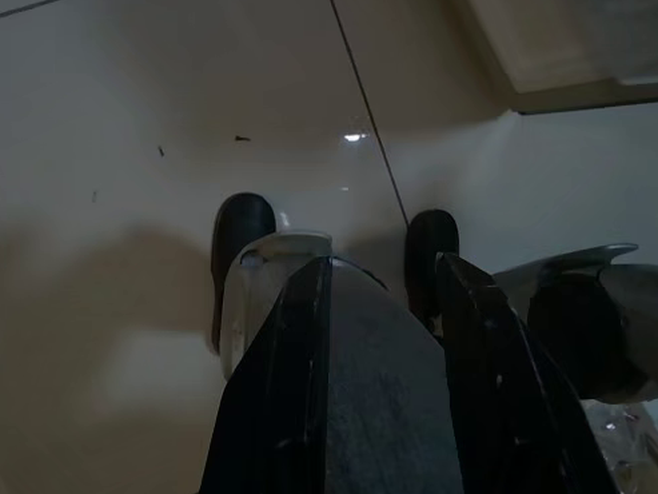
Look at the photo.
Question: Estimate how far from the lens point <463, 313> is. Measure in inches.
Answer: About 3.7 in from the camera.

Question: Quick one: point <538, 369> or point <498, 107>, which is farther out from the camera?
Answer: That's point <498, 107>.

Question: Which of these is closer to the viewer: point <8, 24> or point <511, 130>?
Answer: Point <8, 24> sits closer.

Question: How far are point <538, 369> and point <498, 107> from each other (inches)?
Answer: Around 25.2 in.

